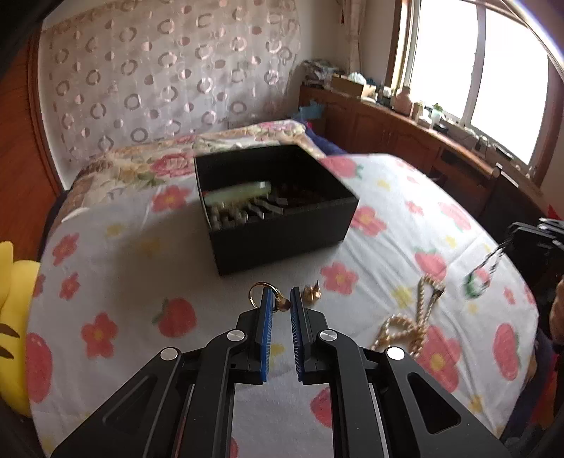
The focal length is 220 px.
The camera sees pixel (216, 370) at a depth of 60 millimetres.
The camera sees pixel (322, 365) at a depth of 68 millimetres.
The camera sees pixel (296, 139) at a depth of 1096 millimetres.
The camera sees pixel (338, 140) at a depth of 1669 millimetres.
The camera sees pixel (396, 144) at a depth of 1216 millimetres.
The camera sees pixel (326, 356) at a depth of 72 millimetres.
